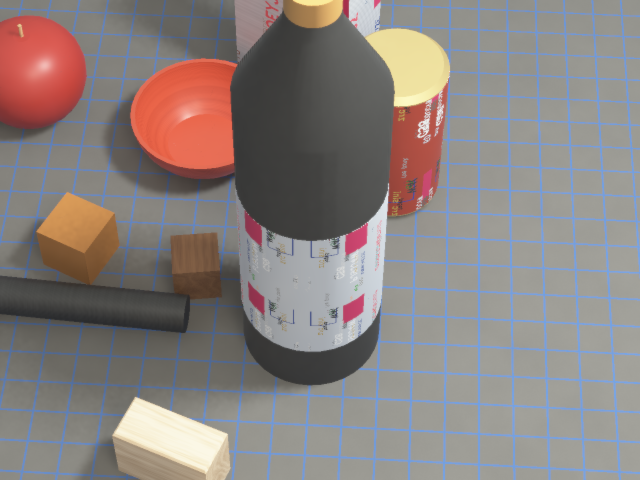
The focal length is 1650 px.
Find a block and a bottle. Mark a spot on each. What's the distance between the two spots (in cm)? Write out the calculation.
Block: at (168, 446), depth ≈ 96.4 cm
Bottle: at (312, 192), depth ≈ 88.1 cm
Offset in the image plane ≈ 16.9 cm
Depth offset = 96.4 - 88.1 = 8.3 cm
Total distance = √(offset in the image plane² + depth offset²) = √(16.9² + 8.3²) = 18.8 cm
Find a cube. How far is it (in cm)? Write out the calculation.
Pixel: (196, 265)
Opposite edges: (193, 234), (198, 298)
Size in the image = √((198 - 193)² + (298 - 234)²) = 64 px
Real size ≈ 4.3 cm
Distance from the camera = focal length × real size / size in the image = 1650 × 4.3 / 64 = 110.9 cm
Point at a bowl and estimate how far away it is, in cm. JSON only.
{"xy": [187, 118], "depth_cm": 116.5}
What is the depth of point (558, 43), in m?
1.216
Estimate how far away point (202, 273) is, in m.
1.057
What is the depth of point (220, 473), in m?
0.986
